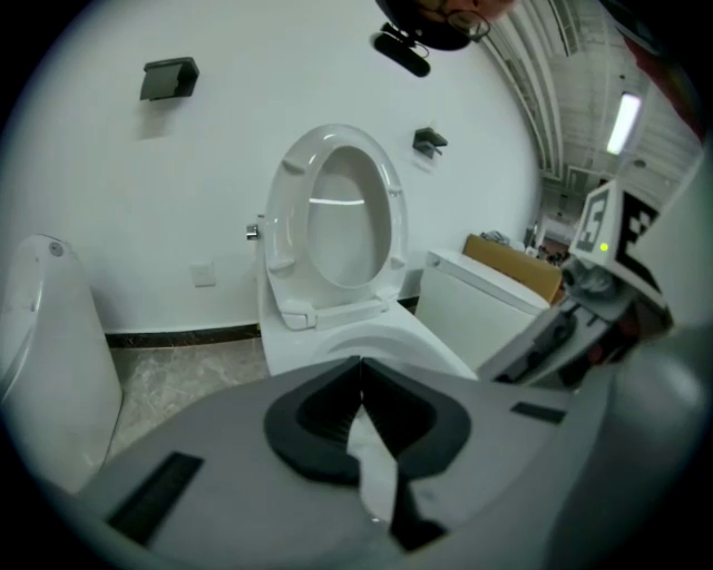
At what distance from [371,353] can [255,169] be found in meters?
0.682

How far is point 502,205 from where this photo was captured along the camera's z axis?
51.81 inches

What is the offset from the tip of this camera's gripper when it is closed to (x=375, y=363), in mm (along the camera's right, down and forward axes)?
(3, -3, -14)

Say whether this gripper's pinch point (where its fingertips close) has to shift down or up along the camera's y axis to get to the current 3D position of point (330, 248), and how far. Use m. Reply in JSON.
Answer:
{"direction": "up", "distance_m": 0.124}

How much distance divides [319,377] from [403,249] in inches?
15.89

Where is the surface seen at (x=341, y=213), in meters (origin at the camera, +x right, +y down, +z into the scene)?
(-0.038, -0.155, 0.373)

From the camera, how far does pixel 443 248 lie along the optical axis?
1125 mm

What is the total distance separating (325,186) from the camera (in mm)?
333

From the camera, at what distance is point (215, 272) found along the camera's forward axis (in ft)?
1.721

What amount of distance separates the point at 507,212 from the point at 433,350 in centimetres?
202.7

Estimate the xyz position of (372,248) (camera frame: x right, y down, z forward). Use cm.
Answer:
(3.8, -8.1, 42.8)

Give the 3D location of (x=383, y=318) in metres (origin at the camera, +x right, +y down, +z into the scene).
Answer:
(0.066, 0.099, 0.418)

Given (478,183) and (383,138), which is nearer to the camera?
(383,138)

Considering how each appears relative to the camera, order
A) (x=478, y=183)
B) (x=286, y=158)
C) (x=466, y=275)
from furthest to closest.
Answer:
1. (x=478, y=183)
2. (x=466, y=275)
3. (x=286, y=158)

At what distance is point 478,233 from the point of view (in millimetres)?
1265

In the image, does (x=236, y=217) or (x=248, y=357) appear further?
(x=248, y=357)

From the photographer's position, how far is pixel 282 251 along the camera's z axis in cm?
26.9

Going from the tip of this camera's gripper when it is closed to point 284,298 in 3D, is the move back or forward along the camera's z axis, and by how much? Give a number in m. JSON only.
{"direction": "forward", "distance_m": 0.182}

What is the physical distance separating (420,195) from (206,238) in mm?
999

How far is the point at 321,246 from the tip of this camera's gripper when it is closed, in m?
0.295

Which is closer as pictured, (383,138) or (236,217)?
(236,217)

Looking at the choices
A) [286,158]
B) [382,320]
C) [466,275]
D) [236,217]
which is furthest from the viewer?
[466,275]

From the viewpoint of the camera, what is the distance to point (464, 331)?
74.7 cm

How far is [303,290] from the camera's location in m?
0.312

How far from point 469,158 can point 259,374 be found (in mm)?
1675

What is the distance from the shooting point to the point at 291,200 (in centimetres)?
26.1

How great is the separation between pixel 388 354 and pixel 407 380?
1.307ft
